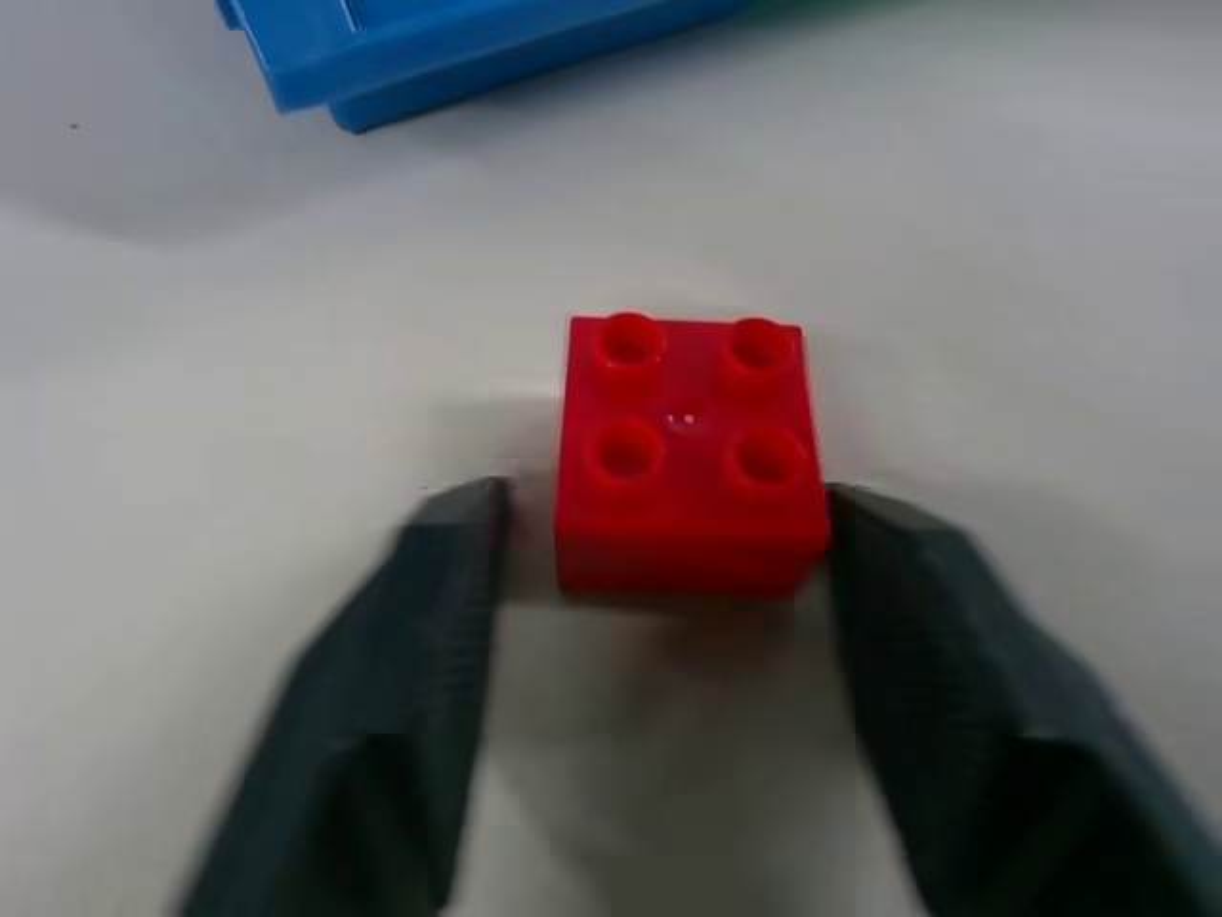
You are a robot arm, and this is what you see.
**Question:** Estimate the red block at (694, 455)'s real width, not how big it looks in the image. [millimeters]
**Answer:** ~31 millimeters.

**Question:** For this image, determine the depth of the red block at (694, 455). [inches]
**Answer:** ~3.4 inches.

